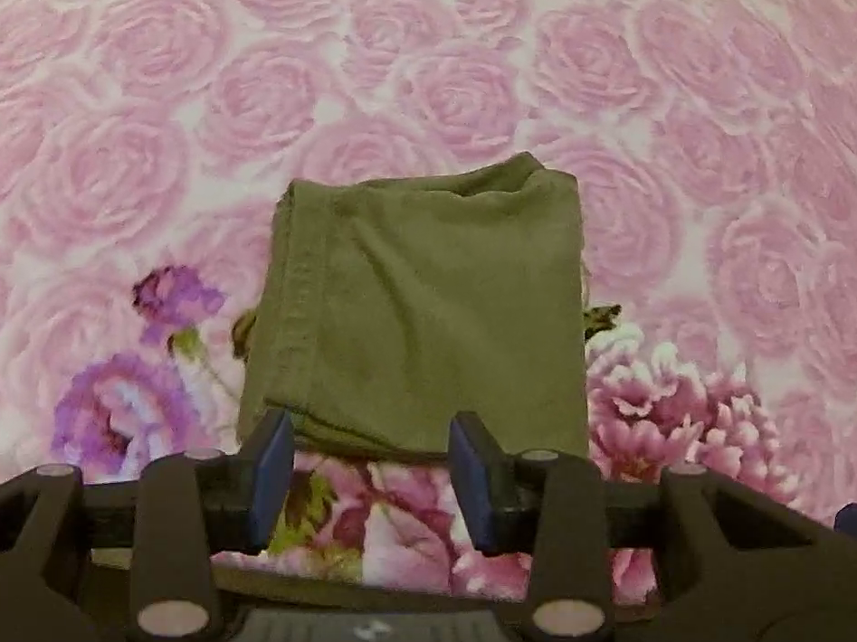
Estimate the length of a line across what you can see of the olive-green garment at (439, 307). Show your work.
Physical size ≈ 21.0 cm
Edges: (257, 311), (581, 305)
Apparent size = √((581 - 257)² + (311 - 305)²) = 324 px
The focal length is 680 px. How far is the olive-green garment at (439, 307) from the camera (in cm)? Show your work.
Distance from the camera = focal length × physical size / apparent size = 680 × 21.0 / 324 = 44.1 cm
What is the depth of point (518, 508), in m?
0.095
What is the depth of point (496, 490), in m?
0.100
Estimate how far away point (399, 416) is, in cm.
38.8
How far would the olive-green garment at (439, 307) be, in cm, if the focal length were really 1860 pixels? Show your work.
Distance from the camera = focal length × physical size / apparent size = 1860 × 21.0 / 324 = 120.6 cm
